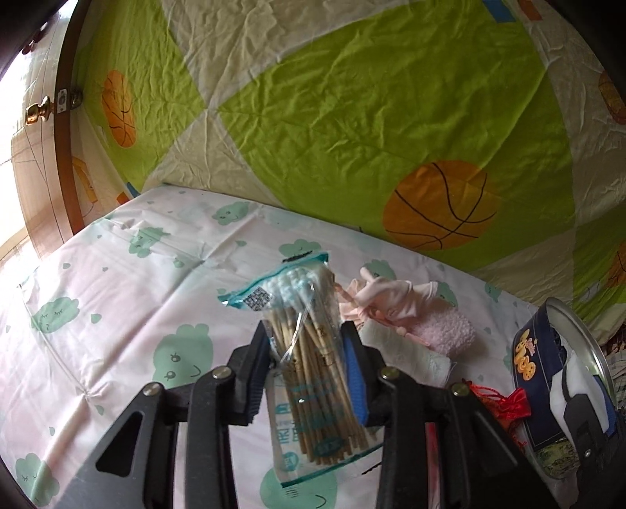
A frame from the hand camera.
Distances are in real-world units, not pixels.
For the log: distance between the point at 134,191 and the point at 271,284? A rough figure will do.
Around 49 cm.
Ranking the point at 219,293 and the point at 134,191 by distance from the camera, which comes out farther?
The point at 134,191.
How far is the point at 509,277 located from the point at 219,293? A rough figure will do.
Around 44 cm.
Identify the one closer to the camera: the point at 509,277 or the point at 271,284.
The point at 271,284.
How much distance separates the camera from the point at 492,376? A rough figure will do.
Around 18 cm.
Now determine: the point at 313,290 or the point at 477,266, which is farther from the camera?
The point at 477,266.
